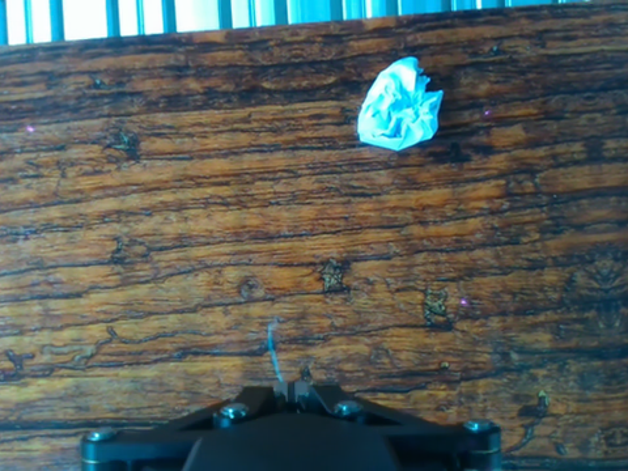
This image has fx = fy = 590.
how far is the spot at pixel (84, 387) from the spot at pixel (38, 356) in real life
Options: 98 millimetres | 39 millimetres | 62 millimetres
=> 39 millimetres
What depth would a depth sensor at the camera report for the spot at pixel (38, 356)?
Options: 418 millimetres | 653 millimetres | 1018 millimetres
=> 418 millimetres
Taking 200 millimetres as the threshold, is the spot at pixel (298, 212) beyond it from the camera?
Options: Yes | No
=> Yes
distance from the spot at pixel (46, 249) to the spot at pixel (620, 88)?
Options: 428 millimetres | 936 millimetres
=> 428 millimetres
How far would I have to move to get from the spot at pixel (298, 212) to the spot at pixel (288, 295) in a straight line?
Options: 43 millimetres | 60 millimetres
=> 60 millimetres
